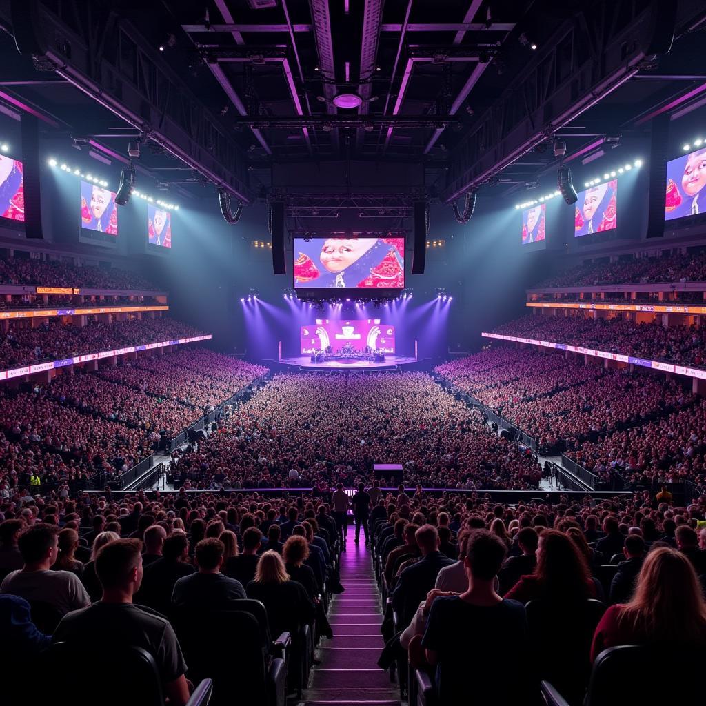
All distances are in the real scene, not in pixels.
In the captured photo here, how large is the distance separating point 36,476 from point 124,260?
3136 centimetres

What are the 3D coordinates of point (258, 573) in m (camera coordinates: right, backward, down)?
(-0.78, -4.79, 1.81)

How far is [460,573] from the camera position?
13.9ft

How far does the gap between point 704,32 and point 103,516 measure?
51.5ft

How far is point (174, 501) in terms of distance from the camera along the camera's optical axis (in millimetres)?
12617

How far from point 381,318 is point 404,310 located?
225 cm

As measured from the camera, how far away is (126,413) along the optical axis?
27109 millimetres

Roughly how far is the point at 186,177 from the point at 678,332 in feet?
85.5

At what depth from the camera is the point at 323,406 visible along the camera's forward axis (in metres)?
28.9

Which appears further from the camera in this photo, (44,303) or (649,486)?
(44,303)

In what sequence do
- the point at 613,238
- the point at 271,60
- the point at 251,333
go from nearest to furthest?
the point at 271,60 → the point at 613,238 → the point at 251,333

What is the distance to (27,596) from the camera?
363 cm

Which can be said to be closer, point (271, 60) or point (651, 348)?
point (271, 60)

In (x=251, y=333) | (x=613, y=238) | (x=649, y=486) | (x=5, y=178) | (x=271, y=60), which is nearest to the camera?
(x=271, y=60)

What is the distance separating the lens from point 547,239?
4106 cm

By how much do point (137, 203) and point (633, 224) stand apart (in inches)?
1212

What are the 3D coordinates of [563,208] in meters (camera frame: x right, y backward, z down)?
(14.32, -39.69, -9.82)

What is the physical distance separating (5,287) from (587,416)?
25704 millimetres

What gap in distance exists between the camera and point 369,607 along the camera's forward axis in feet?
29.0

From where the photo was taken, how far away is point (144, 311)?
46.1 meters

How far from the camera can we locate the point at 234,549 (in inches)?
217

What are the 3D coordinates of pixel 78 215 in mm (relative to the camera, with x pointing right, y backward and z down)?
(-14779, -31469, -7417)

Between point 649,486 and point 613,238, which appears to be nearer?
point 649,486
